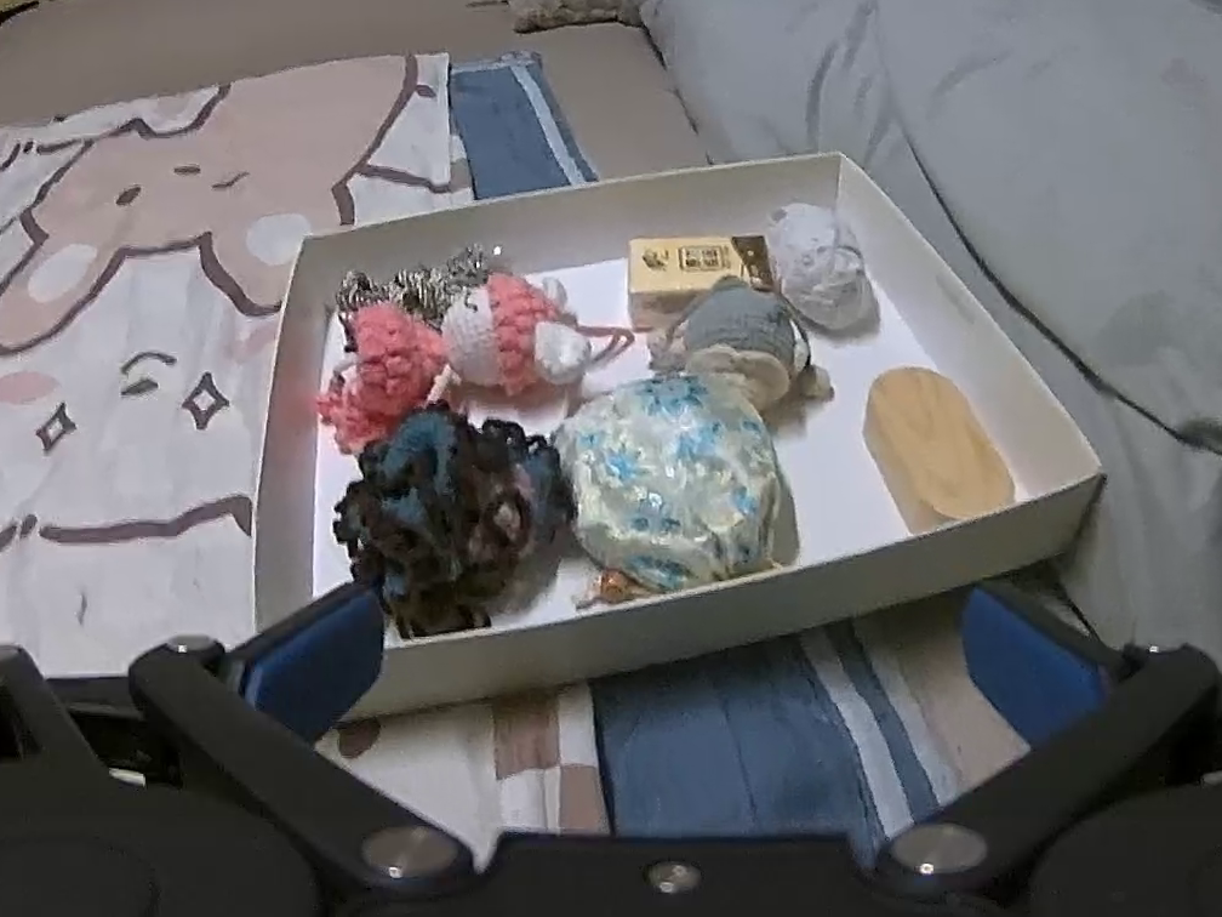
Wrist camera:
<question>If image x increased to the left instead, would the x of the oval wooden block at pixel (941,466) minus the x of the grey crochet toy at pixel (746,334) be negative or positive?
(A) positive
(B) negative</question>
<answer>(B)</answer>
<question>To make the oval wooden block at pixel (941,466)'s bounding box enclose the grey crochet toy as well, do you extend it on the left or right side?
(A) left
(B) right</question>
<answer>(A)</answer>
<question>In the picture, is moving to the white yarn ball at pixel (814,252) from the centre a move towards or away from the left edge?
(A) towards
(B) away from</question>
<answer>(B)</answer>
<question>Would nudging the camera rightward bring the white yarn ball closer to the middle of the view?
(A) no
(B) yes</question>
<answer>(B)</answer>
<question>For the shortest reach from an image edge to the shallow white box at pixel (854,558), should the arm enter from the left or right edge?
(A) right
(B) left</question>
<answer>(A)</answer>
